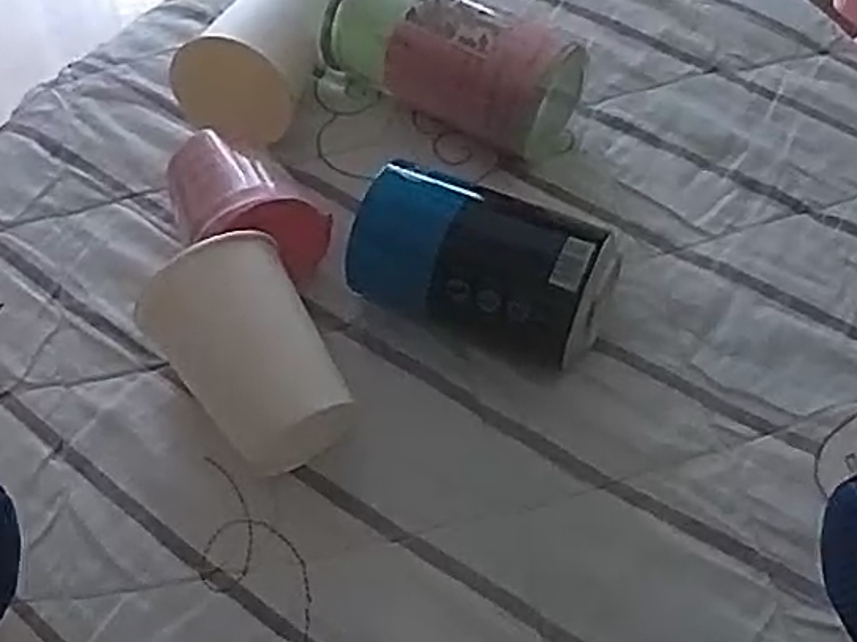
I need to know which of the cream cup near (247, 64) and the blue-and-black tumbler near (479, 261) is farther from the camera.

The cream cup

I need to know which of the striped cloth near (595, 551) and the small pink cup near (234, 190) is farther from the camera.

The small pink cup

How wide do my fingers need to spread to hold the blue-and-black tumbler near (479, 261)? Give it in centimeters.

6.4 centimeters

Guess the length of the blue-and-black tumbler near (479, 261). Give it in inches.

4.4 inches

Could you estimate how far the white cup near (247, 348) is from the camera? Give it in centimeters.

38.4 centimeters

